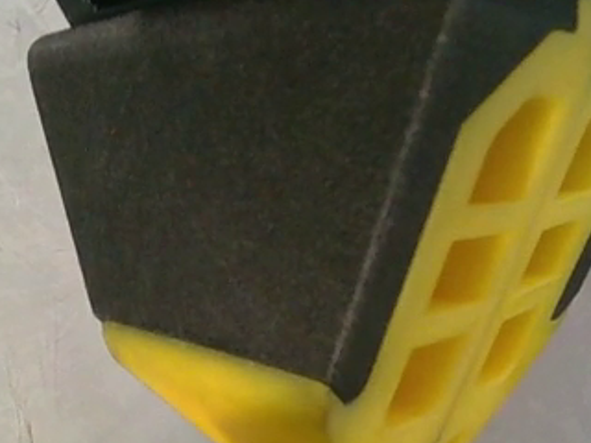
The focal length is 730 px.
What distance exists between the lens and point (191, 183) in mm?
67

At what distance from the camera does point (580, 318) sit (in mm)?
355

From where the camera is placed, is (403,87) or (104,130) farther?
(104,130)

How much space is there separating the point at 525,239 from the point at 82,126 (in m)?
0.05

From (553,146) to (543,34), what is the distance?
13mm

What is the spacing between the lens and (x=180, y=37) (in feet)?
0.21

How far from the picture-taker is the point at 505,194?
0.219ft

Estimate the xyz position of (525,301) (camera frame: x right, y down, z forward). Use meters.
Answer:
(0.025, 0.009, 0.082)

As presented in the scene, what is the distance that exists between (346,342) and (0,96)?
0.850 ft

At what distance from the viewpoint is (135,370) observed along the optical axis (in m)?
0.08

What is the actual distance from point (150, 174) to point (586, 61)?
0.133ft

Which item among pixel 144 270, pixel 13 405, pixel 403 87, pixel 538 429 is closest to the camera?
pixel 403 87

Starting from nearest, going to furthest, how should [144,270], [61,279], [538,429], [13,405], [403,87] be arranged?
[403,87]
[144,270]
[13,405]
[61,279]
[538,429]

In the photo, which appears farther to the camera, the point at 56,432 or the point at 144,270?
the point at 56,432

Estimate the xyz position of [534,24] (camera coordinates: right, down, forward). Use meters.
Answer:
(0.017, -0.014, 0.056)

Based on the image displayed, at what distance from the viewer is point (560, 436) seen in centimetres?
31.7

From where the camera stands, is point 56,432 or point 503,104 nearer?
point 503,104

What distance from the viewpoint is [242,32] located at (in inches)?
2.38

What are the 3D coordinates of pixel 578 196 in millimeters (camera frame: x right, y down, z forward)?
(30, -3, 80)

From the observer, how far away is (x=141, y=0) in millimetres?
78

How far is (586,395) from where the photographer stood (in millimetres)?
334
